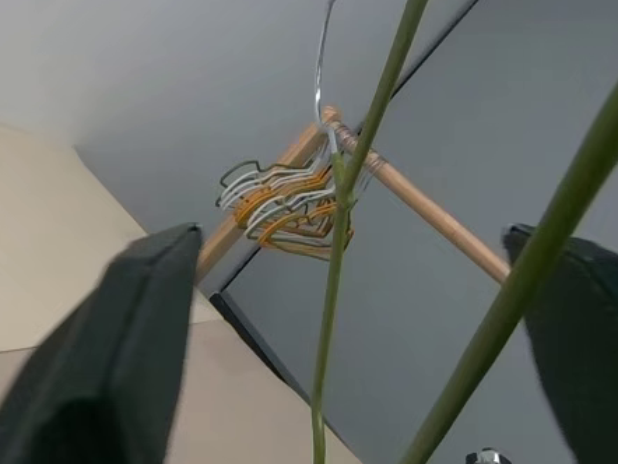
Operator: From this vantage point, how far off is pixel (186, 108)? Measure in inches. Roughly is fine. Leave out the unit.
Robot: 37
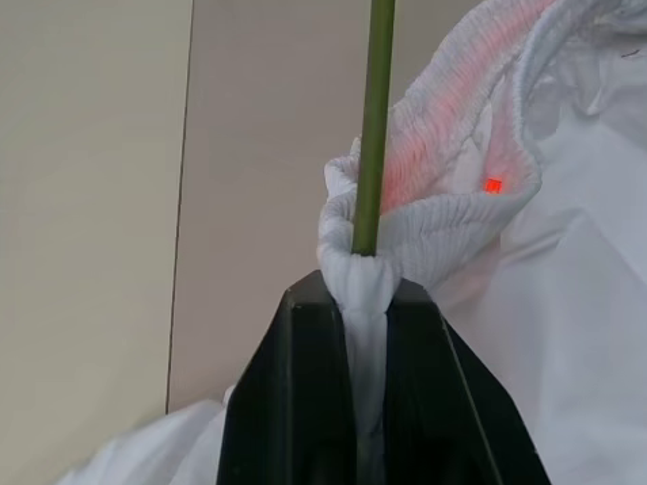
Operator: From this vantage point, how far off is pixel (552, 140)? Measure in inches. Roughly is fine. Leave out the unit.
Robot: 9
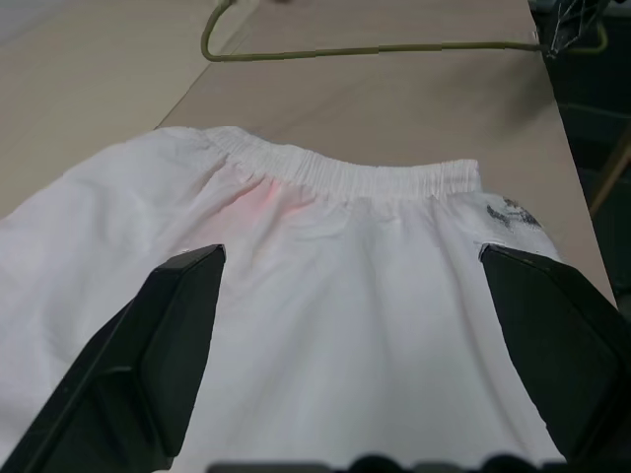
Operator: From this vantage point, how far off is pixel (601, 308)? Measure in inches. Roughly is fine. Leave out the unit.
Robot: 3
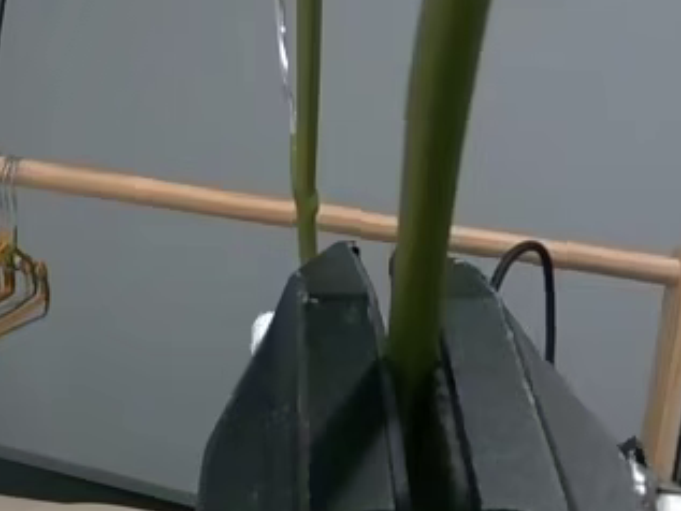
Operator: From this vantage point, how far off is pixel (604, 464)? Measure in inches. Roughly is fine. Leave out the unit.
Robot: 3
